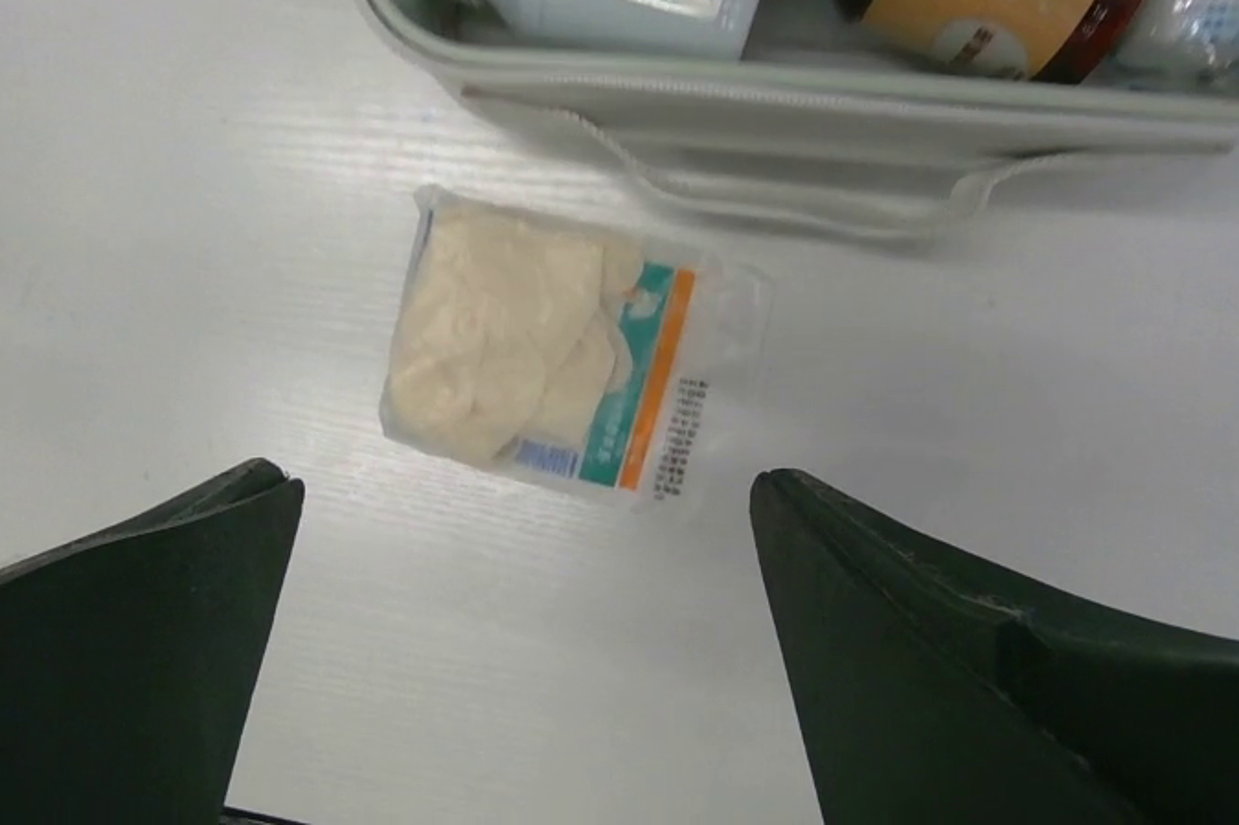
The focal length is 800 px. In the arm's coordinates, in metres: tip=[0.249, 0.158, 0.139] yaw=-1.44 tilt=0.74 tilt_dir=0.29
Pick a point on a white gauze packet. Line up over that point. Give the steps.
White gauze packet: at (578, 327)
Going straight down, the gripper lands at: (581, 380)
Error right in the picture: about -0.001 m
Error up in the picture: about 0.018 m
Picture right, in the arm's axes = (cos(yaw), sin(yaw)) = (cos(-1.44), sin(-1.44)) = (0.130, -0.991)
Picture up, in the arm's axes = (-sin(yaw), cos(yaw)) = (0.991, 0.130)
Move = error right * picture right + error up * picture up = -0.001 * (0.130, -0.991) + 0.018 * (0.991, 0.130) = (0.018, 0.003) m
Goal = tip + move = (0.249, 0.158) + (0.018, 0.003) = (0.267, 0.161) m
Distance to move = sqrt(0.018^2 + 0.003^2) = 0.018 m
Already lined up (within 0.02 m)? 0.018 < 0.02, so yes
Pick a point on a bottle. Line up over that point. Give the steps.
Bottle: at (625, 2)
Going straight down, the gripper lands at: (581, 380)
Error right in the picture: about 0.014 m
Error up in the picture: about 0.110 m
Picture right, in the arm's axes = (cos(yaw), sin(yaw)) = (cos(-1.44), sin(-1.44)) = (0.130, -0.991)
Picture up, in the arm's axes = (-sin(yaw), cos(yaw)) = (0.991, 0.130)
Move = error right * picture right + error up * picture up = 0.014 * (0.130, -0.991) + 0.110 * (0.991, 0.130) = (0.111, 0.000) m
Goal = tip + move = (0.249, 0.158) + (0.111, 0.000) = (0.360, 0.158) m
Distance to move = sqrt(0.111^2 + 0.000^2) = 0.111 m
Already lined up (within 0.02 m)? 0.111 >= 0.02, so no
